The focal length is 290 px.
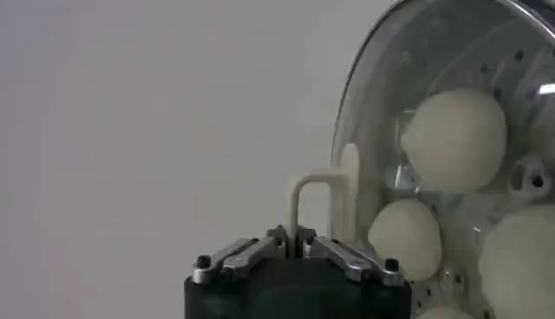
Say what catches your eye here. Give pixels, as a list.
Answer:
- lid (381, 104)

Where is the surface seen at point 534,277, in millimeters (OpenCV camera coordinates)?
(104, 47, 114)

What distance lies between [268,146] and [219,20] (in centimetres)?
21.7

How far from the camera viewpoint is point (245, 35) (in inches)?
17.71

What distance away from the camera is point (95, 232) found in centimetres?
51.7

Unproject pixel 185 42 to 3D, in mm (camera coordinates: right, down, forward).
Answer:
(-143, -186, 450)

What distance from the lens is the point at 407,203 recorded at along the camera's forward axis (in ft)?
0.868

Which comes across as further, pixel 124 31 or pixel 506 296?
pixel 124 31

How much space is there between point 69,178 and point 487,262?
0.590m

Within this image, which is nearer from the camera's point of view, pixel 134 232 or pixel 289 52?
pixel 289 52

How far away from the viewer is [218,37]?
45.0 cm

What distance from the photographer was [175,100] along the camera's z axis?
468 millimetres

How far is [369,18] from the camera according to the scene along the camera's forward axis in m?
0.461

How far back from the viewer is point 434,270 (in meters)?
0.240

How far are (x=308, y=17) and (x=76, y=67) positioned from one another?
378 mm

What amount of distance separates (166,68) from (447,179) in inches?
16.69

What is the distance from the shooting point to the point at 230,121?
0.488m

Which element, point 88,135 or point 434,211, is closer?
point 434,211
